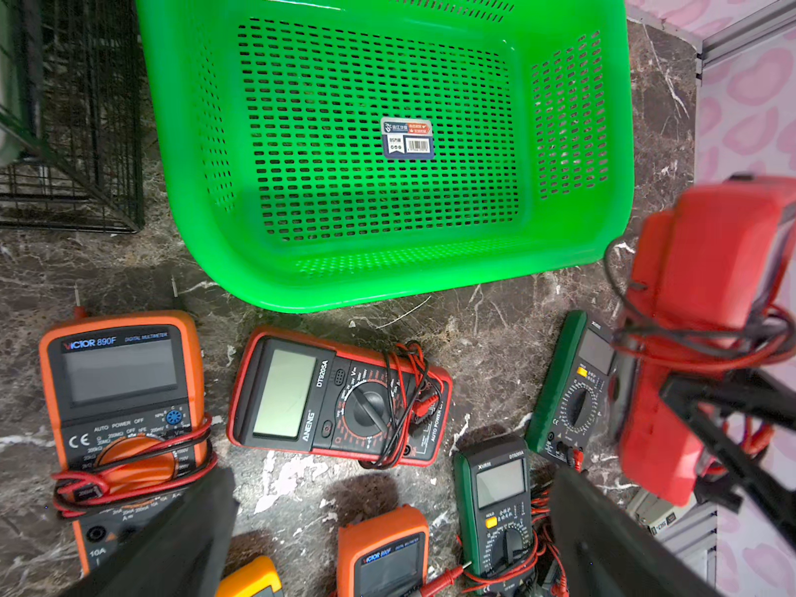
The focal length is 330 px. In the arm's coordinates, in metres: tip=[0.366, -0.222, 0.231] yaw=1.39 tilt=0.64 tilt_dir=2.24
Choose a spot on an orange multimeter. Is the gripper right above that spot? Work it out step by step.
Orange multimeter: pixel (381, 546)
Going straight down, the gripper lands at: (290, 366)
Offset right in the image ≈ 0.070 m
Offset up in the image ≈ -0.144 m
Image right, in the arm's axes = (cos(yaw), sin(yaw)) = (cos(1.39), sin(1.39)) = (0.180, 0.984)
Image up, in the arm's axes = (-sin(yaw), cos(yaw)) = (-0.984, 0.180)
Move = offset right × image right + offset up × image up = 0.070 × (0.180, 0.984) + (-0.144) × (-0.984, 0.180) = (0.154, 0.043) m
Goal = tip + move = (0.366, -0.222) + (0.154, 0.043) = (0.520, -0.179) m
Distance to move = √(0.154² + 0.043²) = 0.160 m
Lined up (within 0.02 m)? 0.160 ≥ 0.02, so no
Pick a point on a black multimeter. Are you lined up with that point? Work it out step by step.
Black multimeter: pixel (491, 467)
Going straight down, the gripper lands at: (290, 366)
Offset right in the image ≈ 0.203 m
Offset up in the image ≈ -0.118 m
Image right, in the arm's axes = (cos(yaw), sin(yaw)) = (cos(1.39), sin(1.39)) = (0.180, 0.984)
Image up, in the arm's axes = (-sin(yaw), cos(yaw)) = (-0.984, 0.180)
Move = offset right × image right + offset up × image up = 0.203 × (0.180, 0.984) + (-0.118) × (-0.984, 0.180) = (0.153, 0.179) m
Goal = tip + move = (0.366, -0.222) + (0.153, 0.179) = (0.519, -0.043) m
Distance to move = √(0.153² + 0.179²) = 0.235 m
Lined up (within 0.02 m)? 0.235 ≥ 0.02, so no
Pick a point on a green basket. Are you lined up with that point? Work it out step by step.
Green basket: pixel (315, 225)
Going straight down, the gripper lands at: (290, 366)
Offset right in the image ≈ 0.024 m
Offset up in the image ≈ 0.107 m
Image right, in the arm's axes = (cos(yaw), sin(yaw)) = (cos(1.39), sin(1.39)) = (0.180, 0.984)
Image up, in the arm's axes = (-sin(yaw), cos(yaw)) = (-0.984, 0.180)
Move = offset right × image right + offset up × image up = 0.024 × (0.180, 0.984) + 0.107 × (-0.984, 0.180) = (-0.101, 0.043) m
Goal = tip + move = (0.366, -0.222) + (-0.101, 0.043) = (0.265, -0.179) m
Distance to move = √((-0.101)² + 0.043²) = 0.110 m
Lined up (within 0.02 m)? 0.110 ≥ 0.02, so no
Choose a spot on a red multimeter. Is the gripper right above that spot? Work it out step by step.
Red multimeter: pixel (312, 401)
Going straight down, the gripper lands at: (290, 366)
Offset right in the image ≈ 0.016 m
Offset up in the image ≈ -0.028 m
Image right, in the arm's axes = (cos(yaw), sin(yaw)) = (cos(1.39), sin(1.39)) = (0.180, 0.984)
Image up, in the arm's axes = (-sin(yaw), cos(yaw)) = (-0.984, 0.180)
Move = offset right × image right + offset up × image up = 0.016 × (0.180, 0.984) + (-0.028) × (-0.984, 0.180) = (0.030, 0.011) m
Goal = tip + move = (0.366, -0.222) + (0.030, 0.011) = (0.396, -0.211) m
Distance to move = √(0.030² + 0.011²) = 0.032 m
Lined up (within 0.02 m)? 0.032 ≥ 0.02, so no
